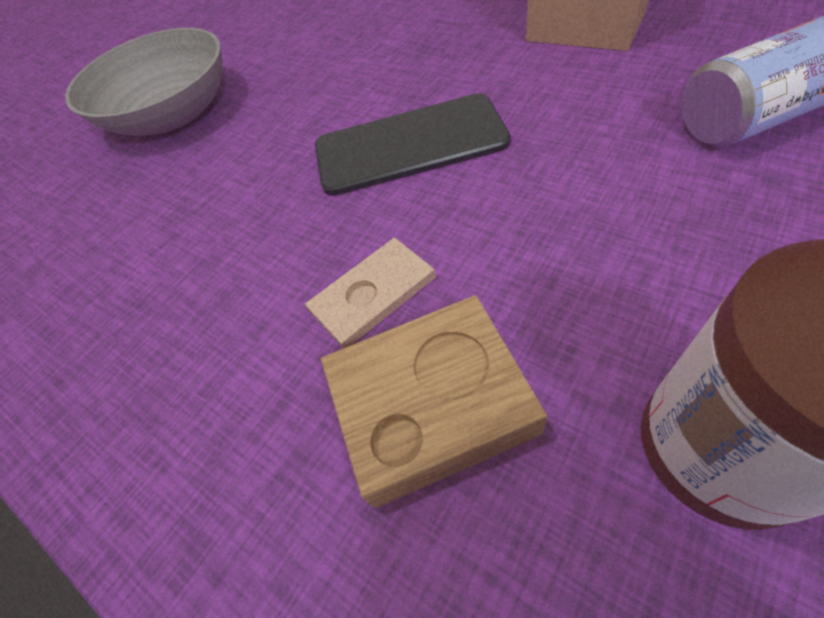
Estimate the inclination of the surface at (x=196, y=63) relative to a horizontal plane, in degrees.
48
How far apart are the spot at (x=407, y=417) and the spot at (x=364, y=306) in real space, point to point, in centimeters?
8.1
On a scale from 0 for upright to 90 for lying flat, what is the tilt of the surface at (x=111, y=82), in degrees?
34
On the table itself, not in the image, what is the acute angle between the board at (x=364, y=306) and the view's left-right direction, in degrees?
41
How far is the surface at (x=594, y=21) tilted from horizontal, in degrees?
90
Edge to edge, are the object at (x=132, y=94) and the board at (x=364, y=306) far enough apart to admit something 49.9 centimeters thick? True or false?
False
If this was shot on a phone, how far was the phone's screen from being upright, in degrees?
55
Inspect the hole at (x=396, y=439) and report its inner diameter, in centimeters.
2.4
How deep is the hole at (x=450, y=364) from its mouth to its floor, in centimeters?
0.3
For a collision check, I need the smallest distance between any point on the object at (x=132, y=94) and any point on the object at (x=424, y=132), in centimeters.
11.4
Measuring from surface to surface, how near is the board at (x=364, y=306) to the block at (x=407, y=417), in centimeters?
1.5
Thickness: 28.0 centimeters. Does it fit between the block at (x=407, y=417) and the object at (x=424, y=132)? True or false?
False
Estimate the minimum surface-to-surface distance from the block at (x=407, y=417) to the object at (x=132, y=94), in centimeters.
28.1
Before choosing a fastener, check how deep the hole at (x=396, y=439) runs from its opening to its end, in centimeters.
0.8
